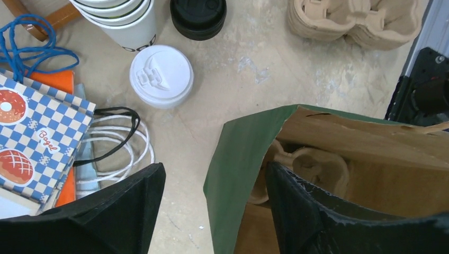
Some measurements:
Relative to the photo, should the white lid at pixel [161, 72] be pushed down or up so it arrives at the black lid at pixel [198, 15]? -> up
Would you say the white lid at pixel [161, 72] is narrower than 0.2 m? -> yes
